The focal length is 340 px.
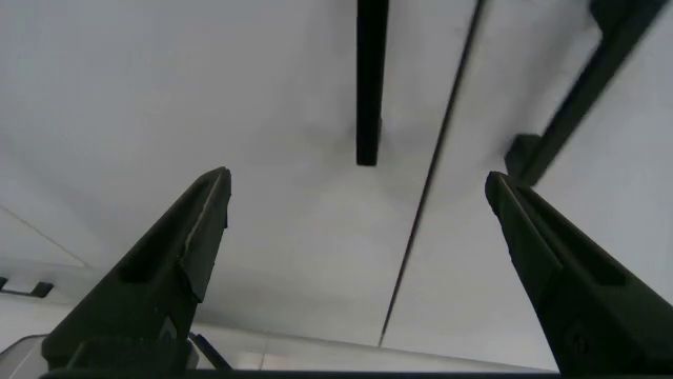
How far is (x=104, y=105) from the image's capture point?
7.82 inches

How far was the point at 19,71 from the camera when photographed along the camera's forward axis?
0.610 ft

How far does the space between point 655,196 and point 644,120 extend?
6.7 centimetres

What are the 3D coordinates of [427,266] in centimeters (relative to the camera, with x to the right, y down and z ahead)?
(8.4, 7.2, 30.9)

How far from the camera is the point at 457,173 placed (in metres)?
0.207

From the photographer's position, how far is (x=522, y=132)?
17.6 centimetres

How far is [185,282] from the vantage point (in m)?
0.084

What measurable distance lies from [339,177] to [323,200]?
30 millimetres

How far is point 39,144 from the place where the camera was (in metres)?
0.236

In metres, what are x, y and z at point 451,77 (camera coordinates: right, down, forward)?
(0.054, -0.051, 0.159)

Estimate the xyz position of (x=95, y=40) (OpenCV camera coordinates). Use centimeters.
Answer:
(-11.5, -7.1, 16.5)

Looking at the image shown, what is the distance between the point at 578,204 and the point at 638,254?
8.5 centimetres

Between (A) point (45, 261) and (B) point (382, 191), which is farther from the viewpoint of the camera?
(A) point (45, 261)

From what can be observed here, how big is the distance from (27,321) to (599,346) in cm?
94.2

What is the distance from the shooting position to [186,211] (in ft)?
0.309

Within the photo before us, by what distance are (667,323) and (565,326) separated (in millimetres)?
20

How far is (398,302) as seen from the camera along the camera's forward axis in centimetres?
39.1

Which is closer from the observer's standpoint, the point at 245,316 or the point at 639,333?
the point at 639,333

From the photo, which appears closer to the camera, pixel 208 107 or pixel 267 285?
pixel 208 107

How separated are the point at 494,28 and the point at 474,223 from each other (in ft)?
0.473

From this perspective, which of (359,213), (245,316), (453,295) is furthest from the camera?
(245,316)

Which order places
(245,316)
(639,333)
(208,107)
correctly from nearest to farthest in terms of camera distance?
(639,333) → (208,107) → (245,316)

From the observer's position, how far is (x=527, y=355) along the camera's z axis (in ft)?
1.669
